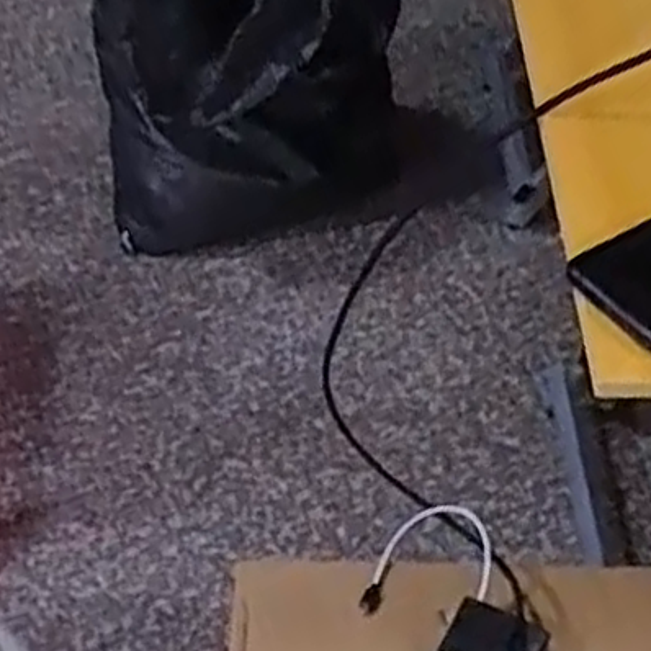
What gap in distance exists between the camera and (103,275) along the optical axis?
1.39m

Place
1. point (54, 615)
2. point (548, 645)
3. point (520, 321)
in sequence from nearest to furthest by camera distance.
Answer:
point (548, 645)
point (54, 615)
point (520, 321)

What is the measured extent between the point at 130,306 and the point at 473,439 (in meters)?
0.44

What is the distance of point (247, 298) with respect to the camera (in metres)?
1.39

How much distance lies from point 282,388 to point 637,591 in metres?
0.52

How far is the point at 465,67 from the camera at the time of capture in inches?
65.87

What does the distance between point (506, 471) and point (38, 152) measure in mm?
774

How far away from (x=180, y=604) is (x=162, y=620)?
0.02 meters

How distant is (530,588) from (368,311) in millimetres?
547

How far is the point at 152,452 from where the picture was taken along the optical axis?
47.52 inches

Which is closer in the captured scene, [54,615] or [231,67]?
[54,615]

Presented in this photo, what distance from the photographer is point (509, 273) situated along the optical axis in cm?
140.7

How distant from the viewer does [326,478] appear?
1.18m

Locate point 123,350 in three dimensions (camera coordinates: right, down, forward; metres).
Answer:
(-0.236, 0.032, 1.316)

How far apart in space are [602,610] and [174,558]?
0.45 meters

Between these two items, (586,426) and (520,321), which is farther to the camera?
(520,321)

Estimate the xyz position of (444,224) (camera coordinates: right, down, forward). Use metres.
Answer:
(0.153, -0.126, 1.468)

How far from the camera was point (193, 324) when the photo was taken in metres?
1.35

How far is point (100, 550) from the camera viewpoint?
1115 millimetres

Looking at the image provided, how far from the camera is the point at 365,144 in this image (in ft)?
4.77

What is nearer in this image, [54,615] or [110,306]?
[54,615]

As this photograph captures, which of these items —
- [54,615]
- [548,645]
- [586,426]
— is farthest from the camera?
[586,426]

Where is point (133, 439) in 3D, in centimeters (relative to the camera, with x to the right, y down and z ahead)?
(-21.1, 12.6, 122.6)
